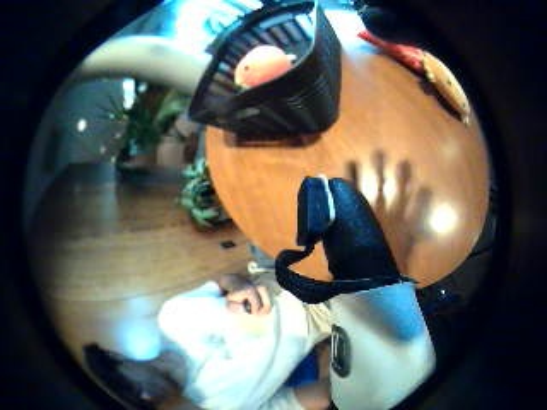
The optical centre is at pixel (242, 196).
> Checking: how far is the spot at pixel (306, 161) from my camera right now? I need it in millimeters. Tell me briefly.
237 millimeters or so.
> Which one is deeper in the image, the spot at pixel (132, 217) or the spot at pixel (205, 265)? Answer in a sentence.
The spot at pixel (132, 217) is deeper.
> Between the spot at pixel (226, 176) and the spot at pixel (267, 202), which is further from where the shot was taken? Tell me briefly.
the spot at pixel (226, 176)
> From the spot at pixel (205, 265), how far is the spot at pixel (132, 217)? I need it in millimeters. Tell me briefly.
Around 822 millimeters.
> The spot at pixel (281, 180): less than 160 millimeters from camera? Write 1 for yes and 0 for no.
0
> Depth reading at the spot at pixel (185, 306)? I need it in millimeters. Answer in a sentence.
The camera is 299 millimeters from the spot at pixel (185, 306).
